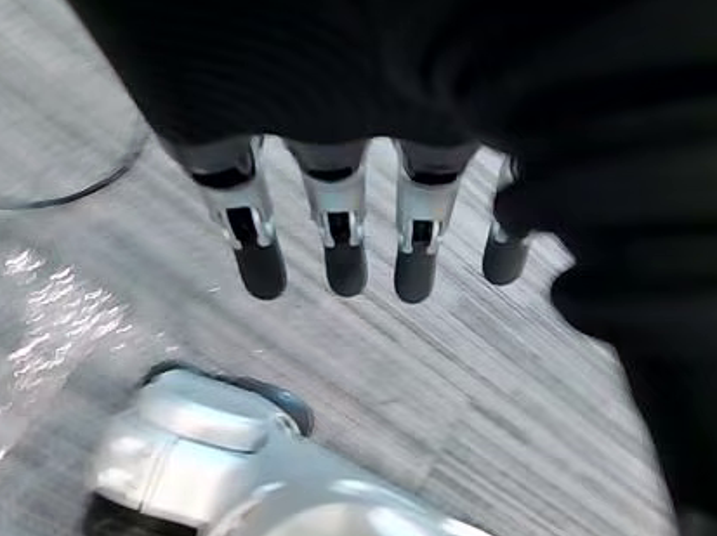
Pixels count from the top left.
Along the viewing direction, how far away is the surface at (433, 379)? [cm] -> Roughly 67.4 centimeters
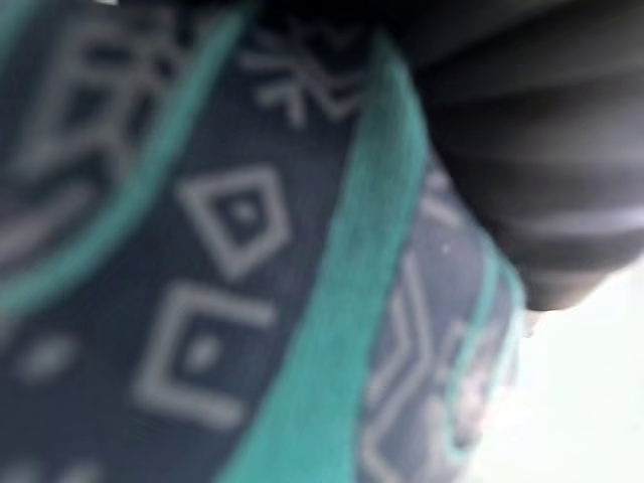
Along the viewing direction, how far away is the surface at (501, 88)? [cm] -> Roughly 5.6 centimeters
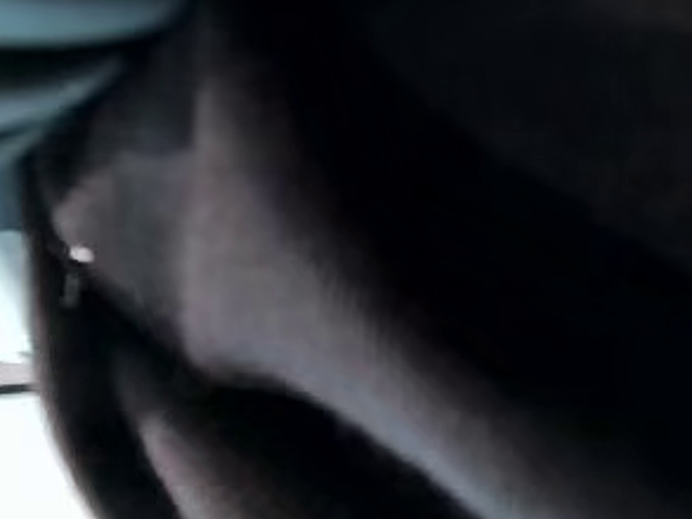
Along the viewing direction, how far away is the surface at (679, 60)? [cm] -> Roughly 6.1 centimeters
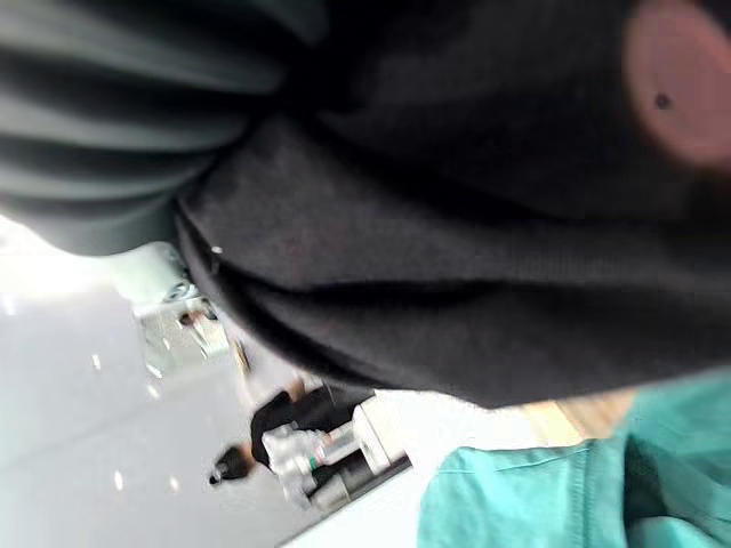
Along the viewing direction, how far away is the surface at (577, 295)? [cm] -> Roughly 7.1 centimeters
